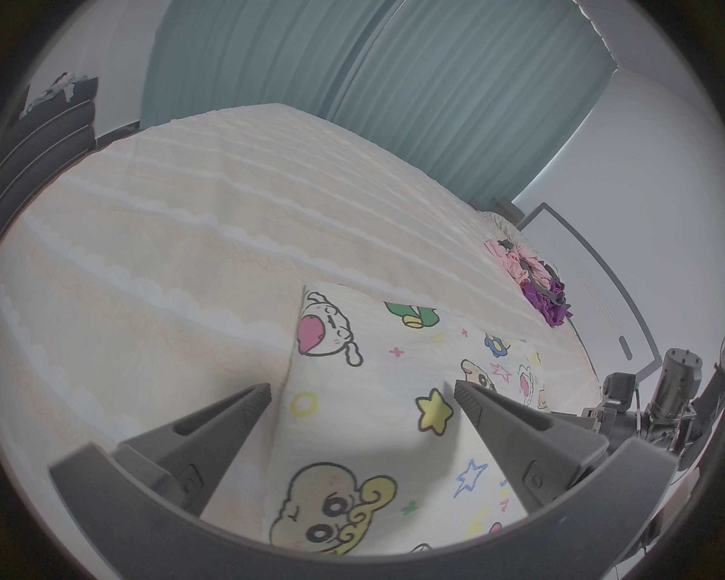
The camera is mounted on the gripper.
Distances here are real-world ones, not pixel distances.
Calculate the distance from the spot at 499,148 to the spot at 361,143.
About 1298 millimetres.
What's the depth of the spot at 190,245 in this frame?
Depth: 115 millimetres.
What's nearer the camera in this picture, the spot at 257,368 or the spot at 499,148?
That would be the spot at 257,368.
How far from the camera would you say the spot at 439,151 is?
Roughly 1221 millimetres.
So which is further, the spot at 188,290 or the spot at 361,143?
Probably the spot at 361,143.
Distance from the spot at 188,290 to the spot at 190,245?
It's about 42 millimetres.
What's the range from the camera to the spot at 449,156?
About 1242 millimetres from the camera.
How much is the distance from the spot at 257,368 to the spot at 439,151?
approx 1686 millimetres
